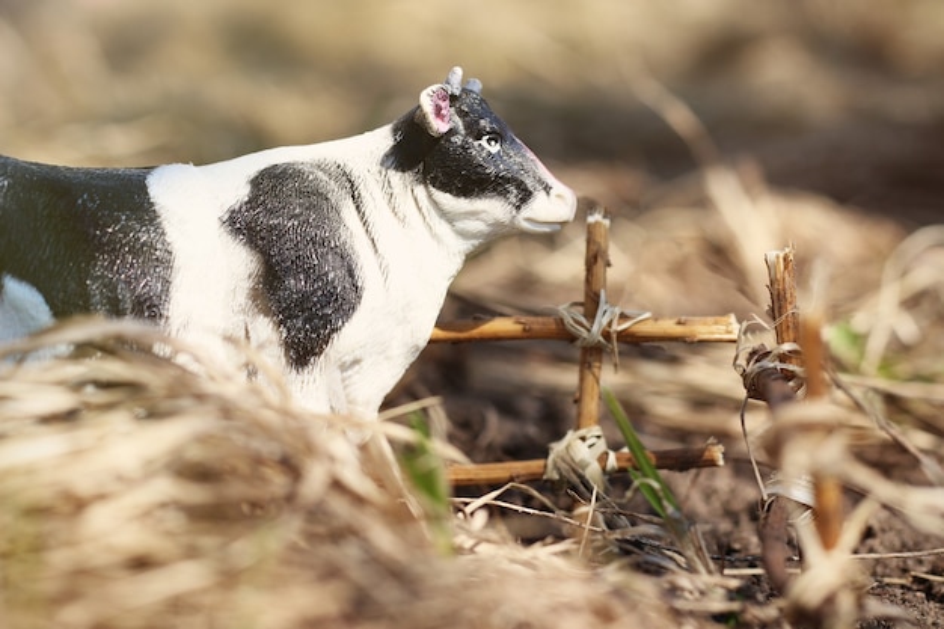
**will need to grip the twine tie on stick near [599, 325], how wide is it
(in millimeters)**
Just about 11 millimeters.

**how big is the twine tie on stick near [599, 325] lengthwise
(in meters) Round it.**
close to 0.02 meters

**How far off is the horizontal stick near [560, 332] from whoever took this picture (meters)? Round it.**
Estimated at 0.34 meters.

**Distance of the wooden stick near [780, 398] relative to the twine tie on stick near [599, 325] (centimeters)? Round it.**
5 centimeters

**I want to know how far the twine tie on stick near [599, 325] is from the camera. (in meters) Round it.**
Estimated at 0.34 meters.

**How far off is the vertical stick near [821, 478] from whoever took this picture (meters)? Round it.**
It's 0.27 meters away.

